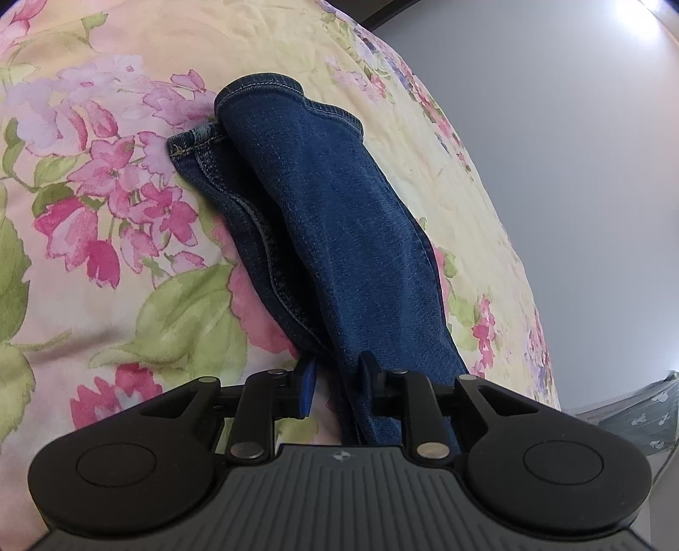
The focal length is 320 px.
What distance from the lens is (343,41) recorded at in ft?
1.240

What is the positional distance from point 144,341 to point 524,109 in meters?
2.016

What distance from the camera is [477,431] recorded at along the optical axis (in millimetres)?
71

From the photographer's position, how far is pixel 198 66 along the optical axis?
0.167 meters

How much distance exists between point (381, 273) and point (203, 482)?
0.553 ft

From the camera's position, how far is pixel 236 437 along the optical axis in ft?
0.211

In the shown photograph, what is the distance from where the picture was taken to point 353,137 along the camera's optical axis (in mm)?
222

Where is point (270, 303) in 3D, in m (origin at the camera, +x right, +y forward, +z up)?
(-0.034, 0.157, -0.011)

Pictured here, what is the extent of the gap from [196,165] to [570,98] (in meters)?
2.049

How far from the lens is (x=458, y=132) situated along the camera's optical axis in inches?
64.73

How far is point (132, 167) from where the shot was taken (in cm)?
12.0

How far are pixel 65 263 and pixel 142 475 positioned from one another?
0.089 meters

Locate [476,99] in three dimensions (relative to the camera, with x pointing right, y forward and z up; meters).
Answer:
(0.822, 1.516, 1.083)

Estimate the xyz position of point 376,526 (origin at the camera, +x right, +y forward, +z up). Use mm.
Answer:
(6, 41, -41)

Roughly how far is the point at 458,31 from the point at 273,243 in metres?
2.102

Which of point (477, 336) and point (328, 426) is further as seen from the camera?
point (477, 336)

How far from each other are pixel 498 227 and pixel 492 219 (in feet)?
0.164

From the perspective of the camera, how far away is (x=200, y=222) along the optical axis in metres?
0.143

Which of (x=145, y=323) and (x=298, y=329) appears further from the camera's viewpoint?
(x=298, y=329)

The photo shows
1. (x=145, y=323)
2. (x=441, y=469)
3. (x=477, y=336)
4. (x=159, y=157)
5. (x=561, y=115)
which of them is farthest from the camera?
(x=561, y=115)

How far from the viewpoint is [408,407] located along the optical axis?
0.080 metres

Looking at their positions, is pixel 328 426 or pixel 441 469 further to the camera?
pixel 328 426

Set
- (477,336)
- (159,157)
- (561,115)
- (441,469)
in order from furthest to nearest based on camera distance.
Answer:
(561,115)
(477,336)
(159,157)
(441,469)
